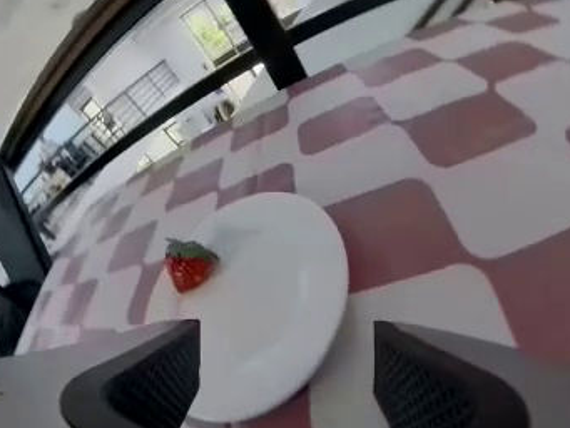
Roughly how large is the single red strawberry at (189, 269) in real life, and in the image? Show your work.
Physical size ≈ 3.9 cm
Edge pixels: (186, 291), (194, 241)
Size in the image = √((194 − 186)² + (291 − 241)²) = 51 px
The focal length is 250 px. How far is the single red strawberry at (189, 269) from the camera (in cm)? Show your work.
Depth = focal length × physical size / size in the image = 250 × 3.9 / 51 = 19.1 cm
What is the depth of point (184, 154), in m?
0.374
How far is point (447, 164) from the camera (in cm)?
14.4
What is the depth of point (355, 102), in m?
0.238
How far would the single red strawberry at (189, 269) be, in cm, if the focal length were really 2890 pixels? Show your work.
Depth = focal length × physical size / size in the image = 2890 × 3.9 / 51 = 221.0 cm
